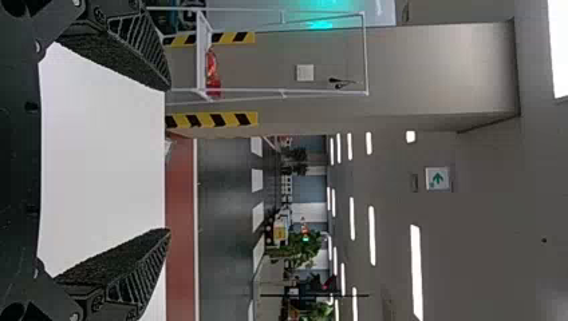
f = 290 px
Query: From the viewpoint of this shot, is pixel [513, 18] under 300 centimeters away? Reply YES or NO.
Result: YES.
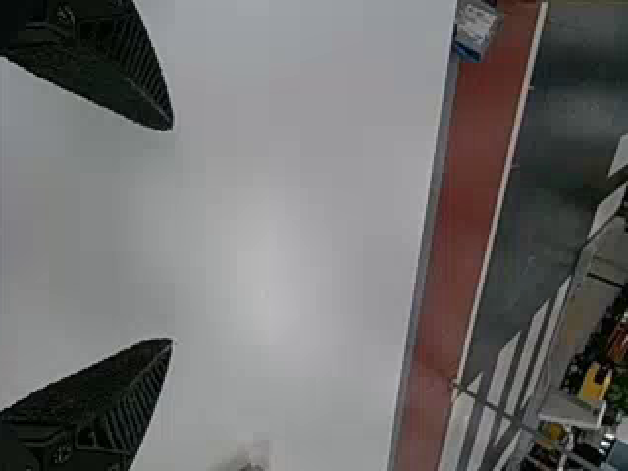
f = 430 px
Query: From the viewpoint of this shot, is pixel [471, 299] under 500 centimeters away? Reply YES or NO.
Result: YES.
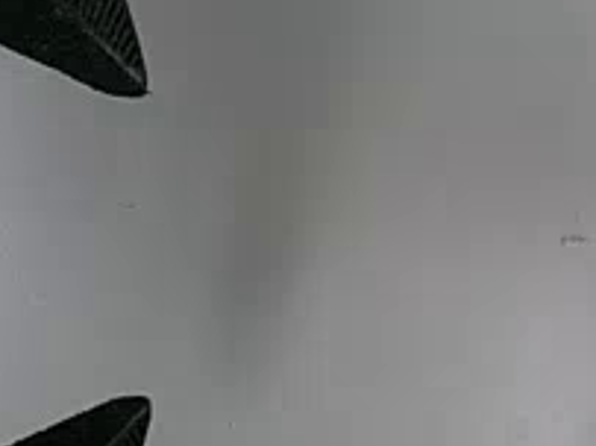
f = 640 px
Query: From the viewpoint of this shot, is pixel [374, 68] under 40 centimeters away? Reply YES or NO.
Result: YES.
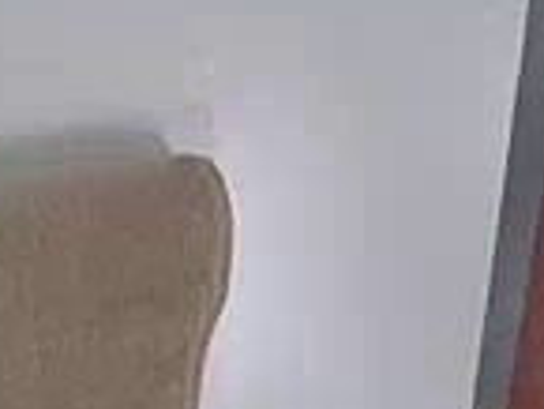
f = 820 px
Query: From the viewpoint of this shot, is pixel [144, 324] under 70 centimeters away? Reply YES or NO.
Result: YES.
